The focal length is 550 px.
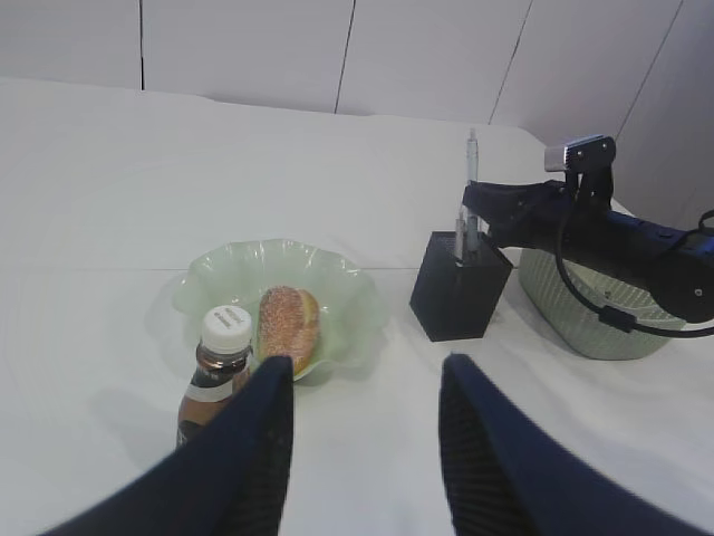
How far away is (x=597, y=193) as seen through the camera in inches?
20.45

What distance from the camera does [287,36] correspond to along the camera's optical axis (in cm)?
111.6

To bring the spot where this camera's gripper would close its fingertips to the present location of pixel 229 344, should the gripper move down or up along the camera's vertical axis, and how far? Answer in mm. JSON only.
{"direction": "down", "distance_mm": 29}

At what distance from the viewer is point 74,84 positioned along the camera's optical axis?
1.07m

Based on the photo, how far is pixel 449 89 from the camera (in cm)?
129.0

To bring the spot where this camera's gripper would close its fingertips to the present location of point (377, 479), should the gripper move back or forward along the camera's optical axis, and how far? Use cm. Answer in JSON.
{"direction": "forward", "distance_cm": 35.2}

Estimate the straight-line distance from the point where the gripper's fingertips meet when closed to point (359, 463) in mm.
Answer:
395

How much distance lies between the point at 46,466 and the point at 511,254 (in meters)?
0.66

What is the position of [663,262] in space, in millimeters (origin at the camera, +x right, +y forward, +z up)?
(260, 472, -11)

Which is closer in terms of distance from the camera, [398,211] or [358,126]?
[398,211]

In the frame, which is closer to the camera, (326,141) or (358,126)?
(326,141)

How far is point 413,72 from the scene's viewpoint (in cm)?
123.9

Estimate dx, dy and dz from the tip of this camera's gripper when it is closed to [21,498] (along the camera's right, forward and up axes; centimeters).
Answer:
(-24.9, 28.5, -15.1)

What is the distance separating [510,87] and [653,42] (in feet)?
1.25

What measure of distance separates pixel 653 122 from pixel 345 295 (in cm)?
127.3

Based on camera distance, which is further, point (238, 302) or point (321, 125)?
point (321, 125)

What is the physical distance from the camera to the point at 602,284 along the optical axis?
796 millimetres

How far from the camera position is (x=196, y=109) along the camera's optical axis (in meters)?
1.09

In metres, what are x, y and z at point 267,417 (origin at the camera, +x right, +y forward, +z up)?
(-0.015, 0.091, -0.028)

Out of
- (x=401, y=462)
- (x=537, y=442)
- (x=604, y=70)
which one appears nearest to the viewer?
(x=537, y=442)

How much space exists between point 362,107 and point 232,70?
298 mm

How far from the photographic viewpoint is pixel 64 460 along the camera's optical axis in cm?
43.6

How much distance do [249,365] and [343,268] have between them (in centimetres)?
27.9

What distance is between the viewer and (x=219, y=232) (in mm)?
745

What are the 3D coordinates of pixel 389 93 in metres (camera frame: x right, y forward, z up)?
(0.072, 1.254, 0.358)

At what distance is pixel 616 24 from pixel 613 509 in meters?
1.48

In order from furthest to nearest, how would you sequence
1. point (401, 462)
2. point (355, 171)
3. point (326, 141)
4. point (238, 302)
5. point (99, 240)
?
point (326, 141) → point (355, 171) → point (99, 240) → point (238, 302) → point (401, 462)
